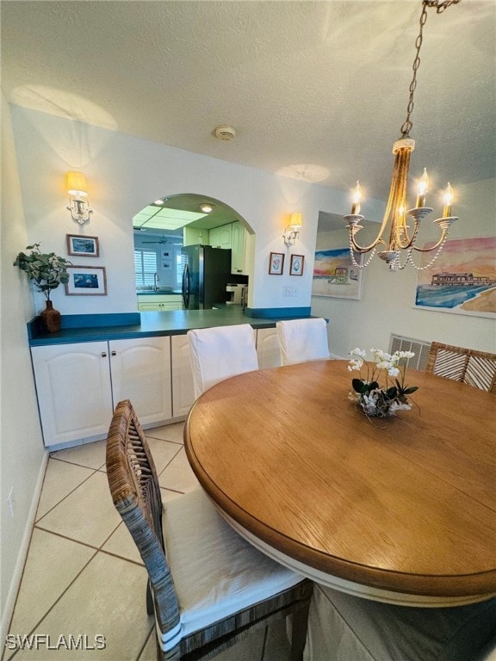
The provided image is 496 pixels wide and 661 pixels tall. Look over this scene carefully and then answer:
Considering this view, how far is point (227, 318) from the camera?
9.27 feet

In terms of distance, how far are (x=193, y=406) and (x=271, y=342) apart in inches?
64.4

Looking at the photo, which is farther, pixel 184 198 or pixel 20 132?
pixel 184 198

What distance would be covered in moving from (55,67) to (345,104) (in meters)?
1.64

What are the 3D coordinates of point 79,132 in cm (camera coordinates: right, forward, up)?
(-125, 191, 146)

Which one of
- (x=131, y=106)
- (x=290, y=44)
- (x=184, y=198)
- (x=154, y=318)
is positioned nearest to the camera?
(x=290, y=44)

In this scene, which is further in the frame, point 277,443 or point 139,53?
point 139,53

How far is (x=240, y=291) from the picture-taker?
4.36 metres

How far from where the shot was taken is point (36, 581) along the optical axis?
3.89ft

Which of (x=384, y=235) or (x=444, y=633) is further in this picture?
(x=384, y=235)

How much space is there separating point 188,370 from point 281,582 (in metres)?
1.73

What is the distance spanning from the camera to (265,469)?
0.82 m

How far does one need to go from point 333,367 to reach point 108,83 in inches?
87.4

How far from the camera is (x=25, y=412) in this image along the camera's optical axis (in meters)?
1.54

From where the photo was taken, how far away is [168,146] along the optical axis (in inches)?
87.6

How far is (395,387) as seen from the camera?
116 centimetres

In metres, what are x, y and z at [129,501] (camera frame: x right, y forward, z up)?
(-0.25, 0.55, -0.37)

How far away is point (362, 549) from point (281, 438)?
1.39ft

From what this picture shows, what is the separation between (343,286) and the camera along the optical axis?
4344 mm

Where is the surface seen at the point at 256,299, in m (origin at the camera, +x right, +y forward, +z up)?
(0.09, 2.95, 0.36)

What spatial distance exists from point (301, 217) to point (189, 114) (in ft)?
4.95

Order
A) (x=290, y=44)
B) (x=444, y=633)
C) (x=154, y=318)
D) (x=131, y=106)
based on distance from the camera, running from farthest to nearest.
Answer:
(x=154, y=318), (x=131, y=106), (x=290, y=44), (x=444, y=633)

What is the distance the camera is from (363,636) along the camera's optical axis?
70cm
